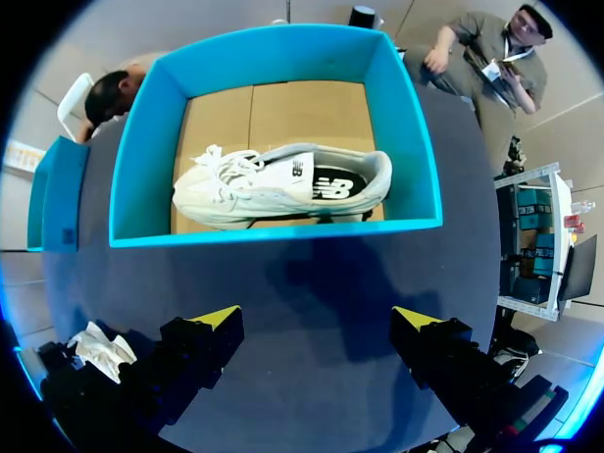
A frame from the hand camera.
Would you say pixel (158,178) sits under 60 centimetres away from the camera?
Yes

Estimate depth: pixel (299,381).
Roughly 28.7 centimetres.

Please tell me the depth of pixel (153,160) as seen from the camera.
Approximately 25.0 centimetres.

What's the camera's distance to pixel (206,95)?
Pixel (206,95) sits about 32.0 centimetres away.

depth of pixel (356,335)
Pixel (356,335) sits about 29.4 centimetres away.

